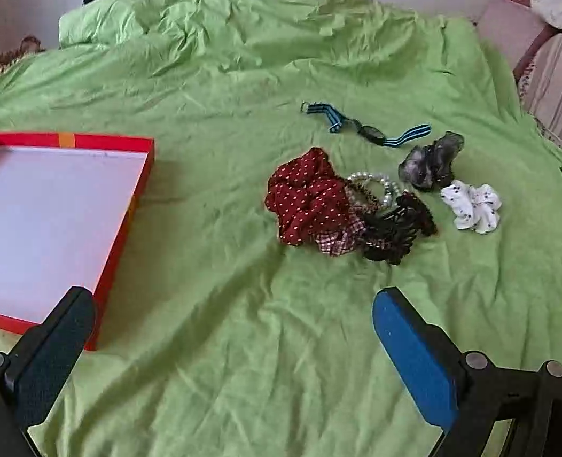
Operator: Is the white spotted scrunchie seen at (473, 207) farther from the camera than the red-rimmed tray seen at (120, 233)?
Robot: yes
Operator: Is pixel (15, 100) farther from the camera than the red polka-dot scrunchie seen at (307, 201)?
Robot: yes
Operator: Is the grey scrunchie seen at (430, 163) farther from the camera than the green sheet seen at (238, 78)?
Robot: no
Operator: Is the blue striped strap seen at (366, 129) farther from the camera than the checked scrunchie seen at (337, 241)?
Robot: yes
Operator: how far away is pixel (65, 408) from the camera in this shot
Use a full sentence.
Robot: In camera coordinates, pixel (65, 408) has a depth of 16.3 centimetres.
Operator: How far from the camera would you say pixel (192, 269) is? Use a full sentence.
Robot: The depth of pixel (192, 269) is 27.0 centimetres.
